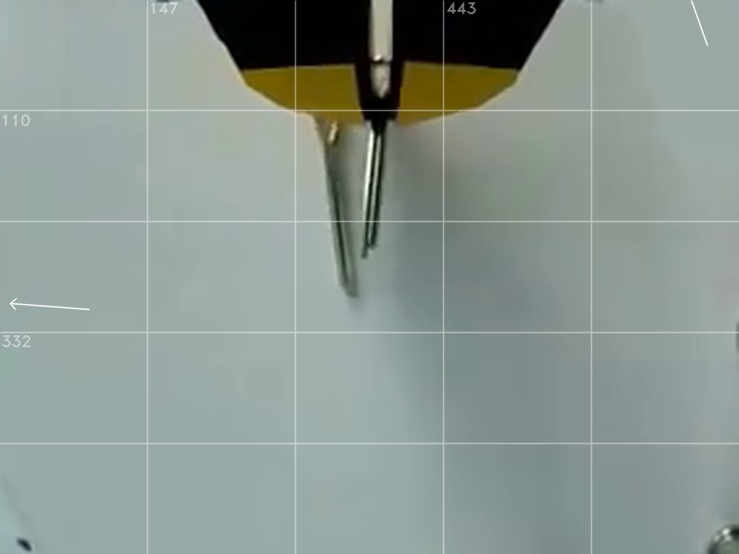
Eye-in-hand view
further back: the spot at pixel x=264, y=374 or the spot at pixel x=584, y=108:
the spot at pixel x=264, y=374
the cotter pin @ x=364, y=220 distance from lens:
14.1 centimeters
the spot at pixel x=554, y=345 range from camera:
13.9 centimeters
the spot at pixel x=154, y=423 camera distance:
16.9 centimeters
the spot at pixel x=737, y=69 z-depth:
11.3 centimeters
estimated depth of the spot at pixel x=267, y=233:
14.8 centimeters
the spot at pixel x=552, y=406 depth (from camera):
14.2 centimeters
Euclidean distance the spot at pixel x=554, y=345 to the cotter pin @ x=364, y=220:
6.3 centimeters
